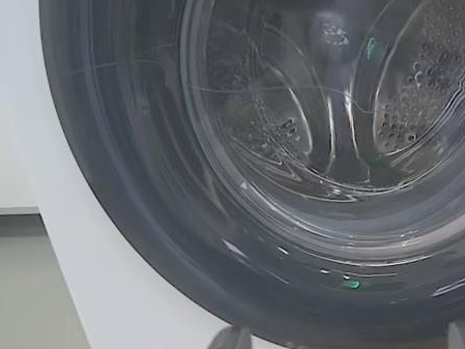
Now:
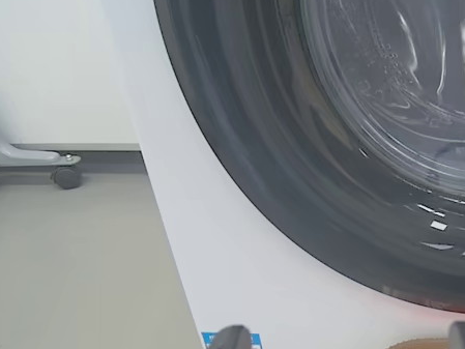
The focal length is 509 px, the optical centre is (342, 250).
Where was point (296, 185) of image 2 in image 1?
[198, 253]
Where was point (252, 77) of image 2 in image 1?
[152, 159]
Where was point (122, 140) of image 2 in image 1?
[22, 204]
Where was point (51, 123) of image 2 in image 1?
out of view
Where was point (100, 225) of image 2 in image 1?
[4, 291]
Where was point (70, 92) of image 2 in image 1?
out of view
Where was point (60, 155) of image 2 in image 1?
out of view
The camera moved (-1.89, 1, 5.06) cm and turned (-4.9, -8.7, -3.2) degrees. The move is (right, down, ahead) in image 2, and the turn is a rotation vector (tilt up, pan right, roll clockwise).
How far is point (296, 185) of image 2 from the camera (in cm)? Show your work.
Same point in image 1: (198, 253)
Lens distortion: small
Corrected for the turn = (198, 253) rotated by (4.9, 8.7, 3.2) degrees = (280, 204)
Disparity in y = 204 - 185 = 19 px
Pixels from centre = 204 - 250 = -46 px
Depth = (focal length * move down - pixels from centre * move ahead) / disparity = (509 * 1 - (-46) * 5.06) / 19 = (509 - (-232.76)) / 19 = 741.76 / 19 = 39.0 cm
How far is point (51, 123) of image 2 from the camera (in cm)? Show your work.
Same point in image 1: out of view, so can't triangulate
Depth by eye ≈ 97.9 cm
